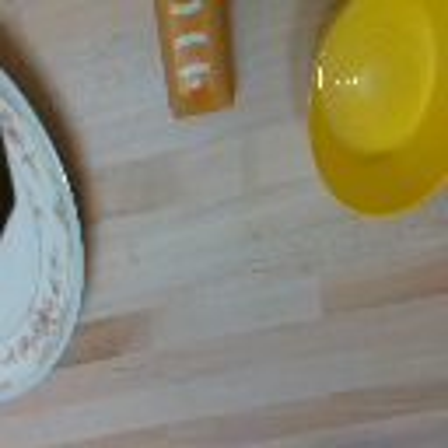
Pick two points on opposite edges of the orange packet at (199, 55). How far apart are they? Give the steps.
Physical size ≈ 4.3 cm
Edges: (167, 59), (230, 52)
Apparent size = √((230 − 167)² + (59 − 52)²) = 63 px
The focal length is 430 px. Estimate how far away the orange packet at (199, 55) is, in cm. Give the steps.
Depth = focal length × physical size ÷ apparent size = 430 × 4.3 ÷ 63 = 29.3 cm
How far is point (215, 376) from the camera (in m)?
0.400
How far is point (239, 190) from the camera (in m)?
0.346
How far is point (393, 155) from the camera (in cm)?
33.0
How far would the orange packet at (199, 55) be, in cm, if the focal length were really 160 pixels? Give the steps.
Depth = focal length × physical size ÷ apparent size = 160 × 4.3 ÷ 63 = 10.9 cm
